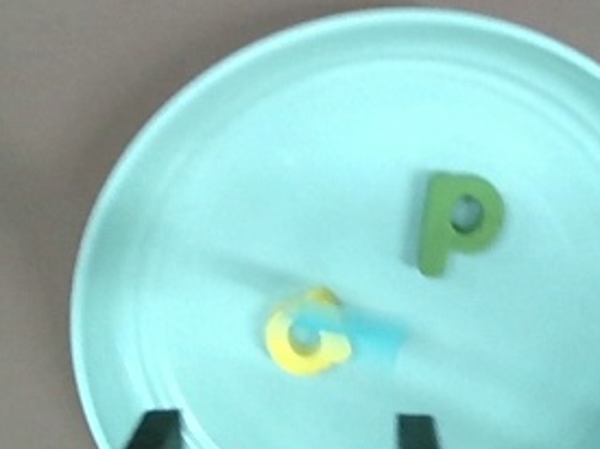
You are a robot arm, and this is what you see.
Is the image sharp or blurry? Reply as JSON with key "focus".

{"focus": "blurry"}

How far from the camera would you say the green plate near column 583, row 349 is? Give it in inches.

11

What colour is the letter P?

Green

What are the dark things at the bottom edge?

Tips of the gripper's fingers

